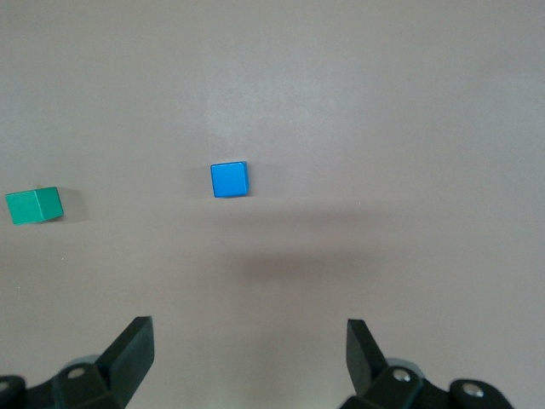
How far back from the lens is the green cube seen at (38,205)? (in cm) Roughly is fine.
50 cm
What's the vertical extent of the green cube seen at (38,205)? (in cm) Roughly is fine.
5 cm
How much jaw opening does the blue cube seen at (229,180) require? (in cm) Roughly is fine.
5 cm
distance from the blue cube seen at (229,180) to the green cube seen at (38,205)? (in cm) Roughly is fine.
30 cm
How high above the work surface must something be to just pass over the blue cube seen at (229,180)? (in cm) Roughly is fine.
5 cm
